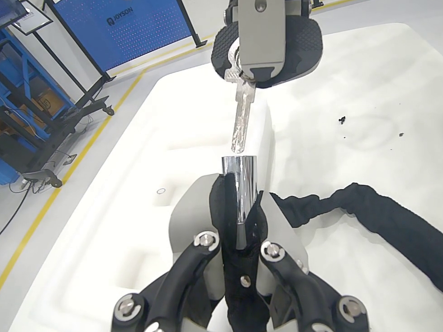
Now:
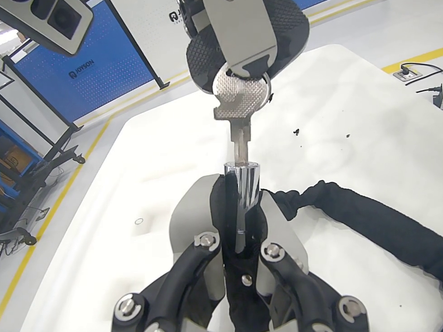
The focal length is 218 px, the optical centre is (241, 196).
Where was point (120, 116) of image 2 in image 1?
[153, 70]
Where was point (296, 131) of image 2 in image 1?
[341, 119]
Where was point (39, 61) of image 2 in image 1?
[78, 4]
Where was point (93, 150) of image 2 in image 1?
[123, 103]
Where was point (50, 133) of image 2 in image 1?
[83, 79]
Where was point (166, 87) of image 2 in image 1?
[203, 46]
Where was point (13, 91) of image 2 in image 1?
[51, 32]
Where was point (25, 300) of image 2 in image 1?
[46, 237]
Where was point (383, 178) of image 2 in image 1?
[433, 192]
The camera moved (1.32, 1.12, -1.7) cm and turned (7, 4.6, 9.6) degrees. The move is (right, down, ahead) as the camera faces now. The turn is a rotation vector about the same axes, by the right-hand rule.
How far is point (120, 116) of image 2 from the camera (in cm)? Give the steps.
In image 1: (153, 70)
Lens distortion: small
Without the rotation = (153, 70) rotated by (-7, -4.6, -9.6) degrees = (120, 116)
Parallax in x = 120 - 120 = 0 px, too small to triangulate
Depth ~ 289.2 cm
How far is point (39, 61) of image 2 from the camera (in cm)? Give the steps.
In image 1: (78, 4)
Lens distortion: too large to triangulate
Depth ~ 257.7 cm
